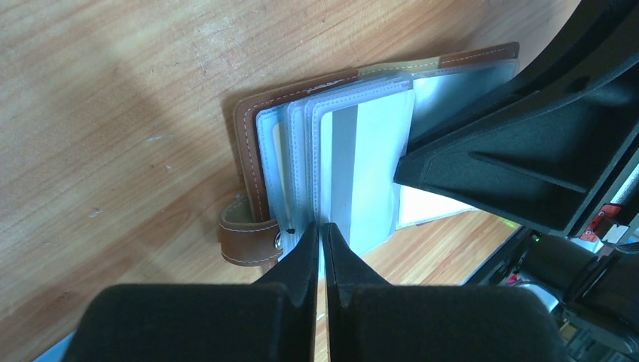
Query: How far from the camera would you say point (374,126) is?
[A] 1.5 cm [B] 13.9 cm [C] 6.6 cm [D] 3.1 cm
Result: [B] 13.9 cm
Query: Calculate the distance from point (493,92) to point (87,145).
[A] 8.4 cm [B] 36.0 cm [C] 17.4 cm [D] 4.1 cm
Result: [C] 17.4 cm
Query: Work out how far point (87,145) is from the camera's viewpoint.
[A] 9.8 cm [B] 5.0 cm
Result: [A] 9.8 cm
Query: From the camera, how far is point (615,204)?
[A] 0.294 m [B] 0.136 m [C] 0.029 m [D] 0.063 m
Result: [B] 0.136 m
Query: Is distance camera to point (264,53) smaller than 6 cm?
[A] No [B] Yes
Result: [A] No
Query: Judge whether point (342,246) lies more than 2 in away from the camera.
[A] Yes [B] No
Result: [A] Yes
